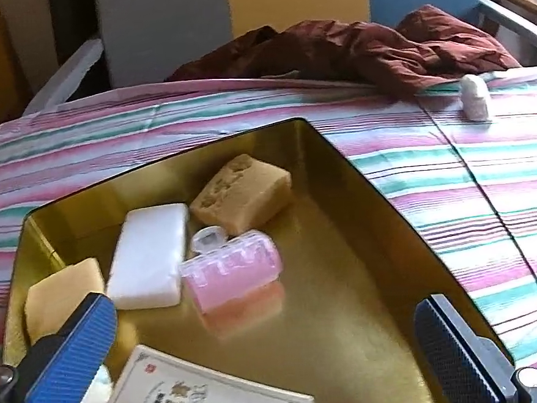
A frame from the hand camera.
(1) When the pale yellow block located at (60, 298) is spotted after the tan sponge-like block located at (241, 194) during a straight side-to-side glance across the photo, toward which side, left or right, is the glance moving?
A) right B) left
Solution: B
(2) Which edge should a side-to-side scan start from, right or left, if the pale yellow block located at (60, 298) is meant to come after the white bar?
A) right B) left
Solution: A
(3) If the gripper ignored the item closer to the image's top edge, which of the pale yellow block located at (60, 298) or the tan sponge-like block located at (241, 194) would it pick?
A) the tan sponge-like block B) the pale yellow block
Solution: B
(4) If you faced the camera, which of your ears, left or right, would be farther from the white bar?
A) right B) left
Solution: B
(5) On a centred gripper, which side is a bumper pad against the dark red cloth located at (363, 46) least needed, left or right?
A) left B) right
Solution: A
